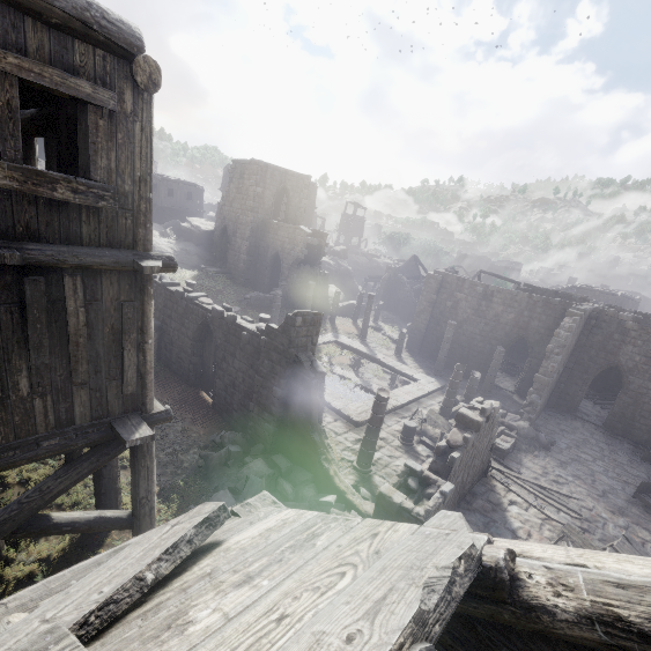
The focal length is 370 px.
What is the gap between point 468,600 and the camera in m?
2.01

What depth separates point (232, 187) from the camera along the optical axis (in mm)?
33790

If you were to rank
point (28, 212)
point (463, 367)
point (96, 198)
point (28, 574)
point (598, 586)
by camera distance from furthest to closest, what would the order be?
point (463, 367)
point (28, 574)
point (96, 198)
point (28, 212)
point (598, 586)

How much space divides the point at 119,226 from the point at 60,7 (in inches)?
95.8

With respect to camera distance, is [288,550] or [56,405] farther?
[56,405]

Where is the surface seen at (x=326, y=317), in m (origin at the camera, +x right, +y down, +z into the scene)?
(0.10, -0.71, 34.26)

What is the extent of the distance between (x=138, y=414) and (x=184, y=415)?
28.2 ft

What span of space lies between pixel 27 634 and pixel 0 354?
13.7 ft

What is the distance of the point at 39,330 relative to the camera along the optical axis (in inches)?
193

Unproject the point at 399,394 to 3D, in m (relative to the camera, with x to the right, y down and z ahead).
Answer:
(4.17, 3.94, 20.82)

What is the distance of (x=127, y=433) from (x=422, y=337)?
26499 mm

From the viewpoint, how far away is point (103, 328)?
5.60 metres

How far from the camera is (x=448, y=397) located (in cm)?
1876

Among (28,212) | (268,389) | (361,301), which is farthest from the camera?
(361,301)

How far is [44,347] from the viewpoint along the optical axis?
5027 millimetres

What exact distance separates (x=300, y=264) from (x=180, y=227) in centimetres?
1426

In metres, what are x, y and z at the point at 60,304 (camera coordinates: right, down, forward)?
(-3.67, -0.28, 5.07)

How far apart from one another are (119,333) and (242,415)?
8856 millimetres

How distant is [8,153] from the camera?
13.9ft

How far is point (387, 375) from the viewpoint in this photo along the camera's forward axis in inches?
992

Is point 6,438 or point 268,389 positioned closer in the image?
point 6,438

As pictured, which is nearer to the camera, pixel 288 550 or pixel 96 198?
pixel 288 550

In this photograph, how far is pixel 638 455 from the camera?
20405 mm
